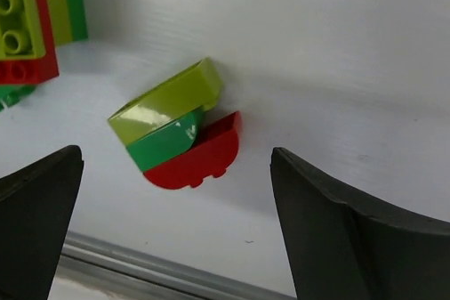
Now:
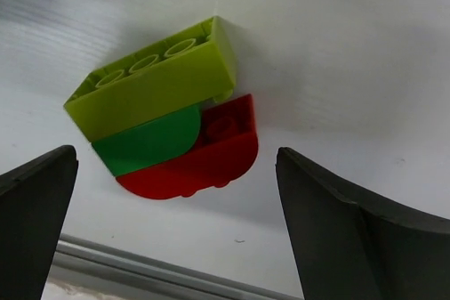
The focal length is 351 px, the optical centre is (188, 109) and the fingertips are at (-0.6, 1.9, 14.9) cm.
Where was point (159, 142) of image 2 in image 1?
[170, 142]
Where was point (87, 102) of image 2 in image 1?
[123, 116]
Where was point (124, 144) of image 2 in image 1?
[146, 145]
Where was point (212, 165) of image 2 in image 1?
[208, 157]
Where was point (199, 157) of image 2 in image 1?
[198, 151]
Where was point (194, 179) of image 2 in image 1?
[197, 170]
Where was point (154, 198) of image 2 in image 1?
[170, 188]
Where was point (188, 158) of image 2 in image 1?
[190, 153]
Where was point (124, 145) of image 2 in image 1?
[146, 146]
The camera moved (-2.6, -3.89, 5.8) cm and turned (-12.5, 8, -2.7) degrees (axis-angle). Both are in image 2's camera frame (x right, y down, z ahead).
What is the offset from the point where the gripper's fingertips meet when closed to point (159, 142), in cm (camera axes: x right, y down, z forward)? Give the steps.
Same point in image 1: (170, 142)
Lens distortion: small
Without the rotation = (170, 142) rotated by (12.5, -8, 2.7) degrees = (120, 63)
Parallax in y = 63 − 142 = -79 px
Pixels from centre = 63 − 109 = -46 px
Depth = (focal length × move down − pixels from centre × move ahead) / parallax = (351 × (-3.89) − (-46) × 5.8) / (-79) = (-1365.39 − (-266.8)) / (-79) = -1098.59 / (-79) = 13.9 cm
Right of the camera = (x − centre x) × depth / focal length = (159 − 188) × 13.9 / 351 = -1.1 cm
Down from the camera = (y − centre y) × depth / focal length = (142 − 109) × 13.9 / 351 = 1.3 cm
From the fingertips = (right, down, depth) − fingertips = (-1.1, 1.3, 13.9) − (-0.6, 1.9, 14.9) = (-0.5, -0.6, -1.0) cm
Is that point where the fingertips would close? maybe
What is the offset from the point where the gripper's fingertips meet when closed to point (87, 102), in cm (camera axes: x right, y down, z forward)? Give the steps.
Same point in image 1: (123, 116)
Lens distortion: small
Without the rotation = (123, 116) rotated by (12.5, -8, 2.7) degrees = (70, 33)
Parallax in y = 33 − 102 = -69 px
Pixels from centre = 33 − 109 = -76 px
Depth = (focal length × move down − pixels from centre × move ahead) / parallax = (351 × (-3.89) − (-76) × 5.8) / (-69) = (-1365.39 − (-440.8)) / (-69) = -924.59 / (-69) = 13.4 cm
Right of the camera = (x − centre x) × depth / focal length = (87 − 188) × 13.4 / 351 = -3.9 cm
Down from the camera = (y − centre y) × depth / focal length = (102 − 109) × 13.4 / 351 = -0.3 cm
From the fingertips = (right, down, depth) − fingertips = (-3.9, -0.3, 13.4) − (-0.6, 1.9, 14.9) = (-3.3, -2.2, -1.5) cm
Is that point where the fingertips would close? no
